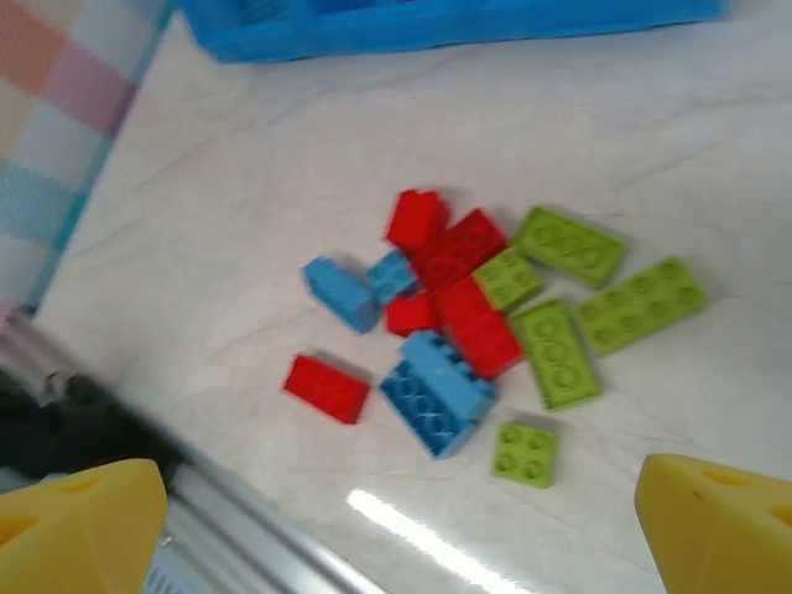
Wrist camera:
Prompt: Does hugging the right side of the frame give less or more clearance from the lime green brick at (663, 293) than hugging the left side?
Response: Less.

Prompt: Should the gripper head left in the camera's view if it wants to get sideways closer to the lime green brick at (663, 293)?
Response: No.

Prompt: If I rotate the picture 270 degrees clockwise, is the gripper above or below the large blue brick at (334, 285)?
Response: Above.

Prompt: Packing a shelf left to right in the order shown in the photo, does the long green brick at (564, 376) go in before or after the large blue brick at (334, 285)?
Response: After.

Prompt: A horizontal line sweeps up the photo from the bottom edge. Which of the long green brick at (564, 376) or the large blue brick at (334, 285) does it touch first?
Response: The long green brick.

